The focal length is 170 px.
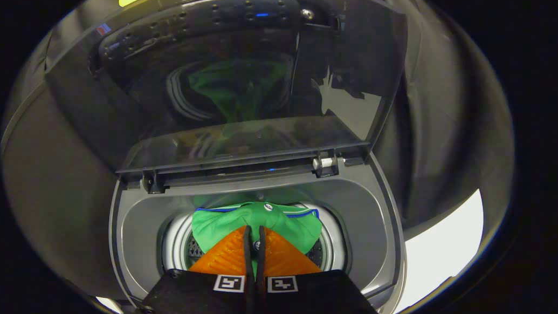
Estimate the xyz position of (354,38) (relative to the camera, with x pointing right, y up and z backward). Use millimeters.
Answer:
(70, 116, -103)

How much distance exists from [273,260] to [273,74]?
161 mm

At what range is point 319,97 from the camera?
0.159m

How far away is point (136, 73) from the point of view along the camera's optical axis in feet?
0.306

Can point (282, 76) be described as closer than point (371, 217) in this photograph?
Yes

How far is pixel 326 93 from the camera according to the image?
0.156 meters

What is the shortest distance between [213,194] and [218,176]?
0.028 meters

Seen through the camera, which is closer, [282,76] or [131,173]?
[282,76]

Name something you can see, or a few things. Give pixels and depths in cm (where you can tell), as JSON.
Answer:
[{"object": "green garment", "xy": [233, 222]}, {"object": "grey top-loading washing machine", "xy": [142, 227], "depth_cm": 16.6}]

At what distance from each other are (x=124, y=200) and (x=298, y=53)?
28.9cm

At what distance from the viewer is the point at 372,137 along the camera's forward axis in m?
0.196

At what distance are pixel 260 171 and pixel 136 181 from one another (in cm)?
18.2

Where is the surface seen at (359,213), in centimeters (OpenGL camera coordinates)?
(10.3, -8.1, -19.1)

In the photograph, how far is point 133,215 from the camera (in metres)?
0.158

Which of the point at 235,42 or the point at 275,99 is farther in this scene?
the point at 275,99

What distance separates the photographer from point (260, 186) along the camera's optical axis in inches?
7.27

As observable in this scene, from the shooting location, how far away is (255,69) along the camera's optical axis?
0.411ft

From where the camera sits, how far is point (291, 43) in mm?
109
